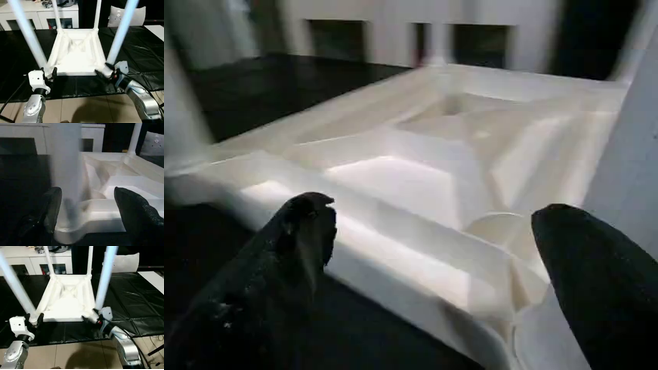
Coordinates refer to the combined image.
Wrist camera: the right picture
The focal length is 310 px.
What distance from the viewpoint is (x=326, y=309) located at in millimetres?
209

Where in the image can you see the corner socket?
(495,231)

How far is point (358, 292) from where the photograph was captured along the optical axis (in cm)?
22.0
